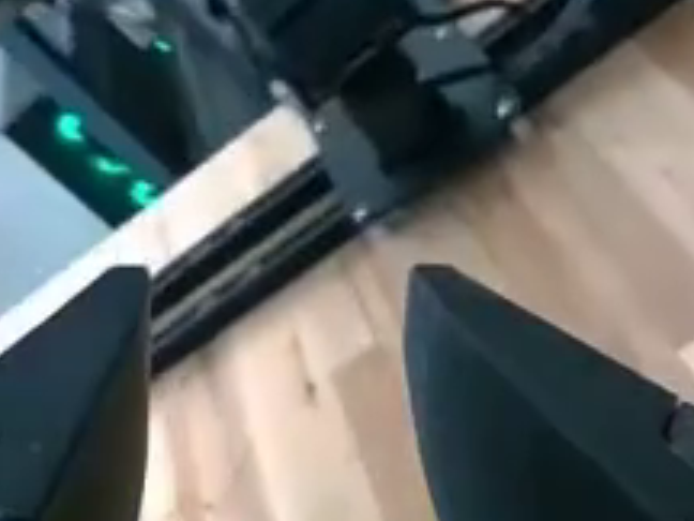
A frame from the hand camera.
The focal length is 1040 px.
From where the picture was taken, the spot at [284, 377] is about 25.5 inches away.
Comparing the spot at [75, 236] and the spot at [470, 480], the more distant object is the spot at [75, 236].
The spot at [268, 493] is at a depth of 23.7 inches.
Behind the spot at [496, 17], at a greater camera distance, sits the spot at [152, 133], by 44.6 inches.
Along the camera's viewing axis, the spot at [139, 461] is 3.8 inches out.
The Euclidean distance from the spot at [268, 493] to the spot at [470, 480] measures 20.6 inches.
